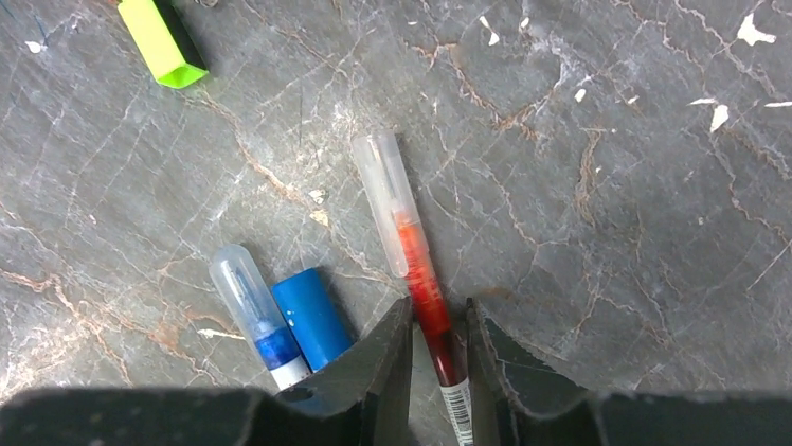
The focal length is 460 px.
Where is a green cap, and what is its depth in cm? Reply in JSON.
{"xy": [162, 42], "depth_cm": 13.5}
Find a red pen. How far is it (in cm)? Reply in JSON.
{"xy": [416, 270], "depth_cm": 14.6}
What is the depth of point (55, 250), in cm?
16.2
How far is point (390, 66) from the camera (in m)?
0.143
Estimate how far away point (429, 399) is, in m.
0.159
